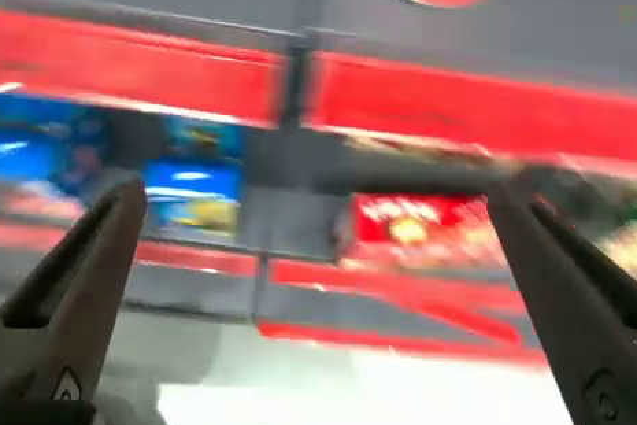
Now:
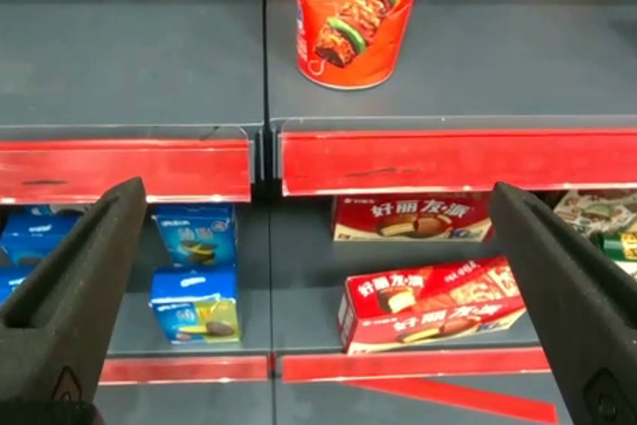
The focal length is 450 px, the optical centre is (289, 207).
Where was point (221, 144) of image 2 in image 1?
[239, 54]
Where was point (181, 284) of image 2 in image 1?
[181, 177]
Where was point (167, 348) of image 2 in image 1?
[158, 233]
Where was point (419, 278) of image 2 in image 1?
[430, 210]
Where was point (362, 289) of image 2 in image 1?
[368, 211]
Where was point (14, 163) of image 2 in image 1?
out of view
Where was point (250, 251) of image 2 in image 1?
[257, 144]
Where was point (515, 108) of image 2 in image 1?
[620, 67]
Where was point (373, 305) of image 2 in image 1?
[377, 229]
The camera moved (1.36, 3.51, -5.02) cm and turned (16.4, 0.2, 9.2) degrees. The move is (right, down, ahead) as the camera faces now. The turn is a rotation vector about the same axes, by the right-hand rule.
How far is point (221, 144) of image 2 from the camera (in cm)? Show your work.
Same point in image 1: (239, 54)
Lens distortion: small
Corrected for the turn = (239, 54) rotated by (-16.4, -0.2, -9.2) degrees = (227, 197)
Parallax in y = 197 - 144 = 53 px
Pixels from centre = 197 - 207 = -10 px
Depth = (focal length · move down - pixels from centre · move ahead) / parallax = (450 · 3.51 - (-10) · (-5.02)) / 53 = (1579.5 - 50.2) / 53 = 1529.3 / 53 = 28.9 cm
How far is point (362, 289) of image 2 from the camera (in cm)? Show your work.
Same point in image 1: (368, 211)
Lens distortion: small
Corrected for the turn = (368, 211) rotated by (-16.4, -0.2, -9.2) degrees = (380, 330)
Parallax in y = 330 - 289 = 41 px
Pixels from centre = 330 - 207 = 123 px
Depth = (focal length · move down - pixels from centre · move ahead) / parallax = (450 · 3.51 - 123 · (-5.02)) / 41 = (1579.5 - (-617.46)) / 41 = 2196.96 / 41 = 53.6 cm
